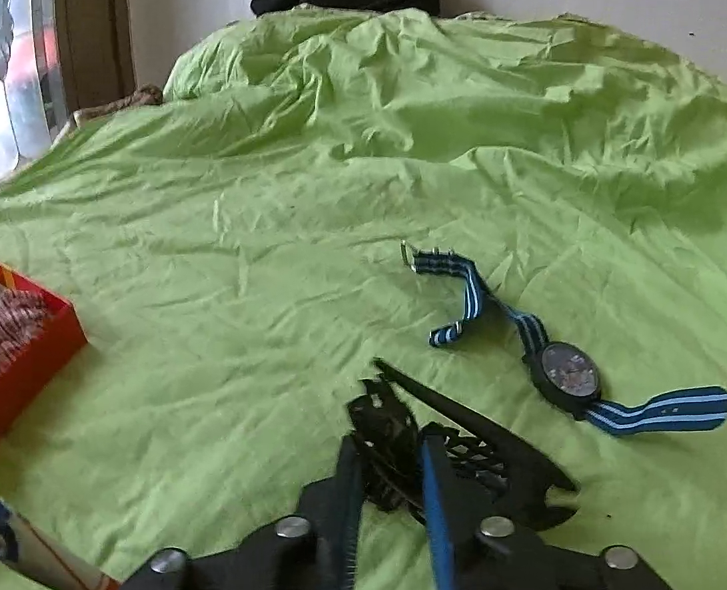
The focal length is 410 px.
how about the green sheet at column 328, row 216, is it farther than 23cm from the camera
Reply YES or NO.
YES
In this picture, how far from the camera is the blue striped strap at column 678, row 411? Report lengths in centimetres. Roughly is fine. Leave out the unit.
13
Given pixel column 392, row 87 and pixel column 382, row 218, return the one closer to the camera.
pixel column 382, row 218
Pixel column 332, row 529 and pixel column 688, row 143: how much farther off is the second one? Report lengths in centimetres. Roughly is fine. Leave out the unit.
19
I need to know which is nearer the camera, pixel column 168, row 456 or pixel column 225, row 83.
pixel column 168, row 456
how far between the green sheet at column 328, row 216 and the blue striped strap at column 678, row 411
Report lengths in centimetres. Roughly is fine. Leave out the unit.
27
